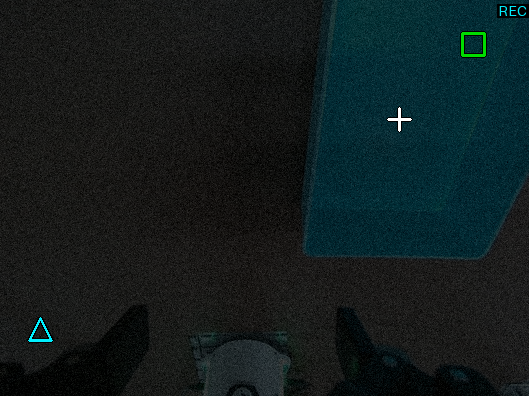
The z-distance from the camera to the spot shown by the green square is 37.1cm.
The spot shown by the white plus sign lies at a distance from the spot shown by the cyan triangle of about 74.1cm.
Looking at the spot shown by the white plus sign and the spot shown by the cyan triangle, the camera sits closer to the spot shown by the white plus sign.
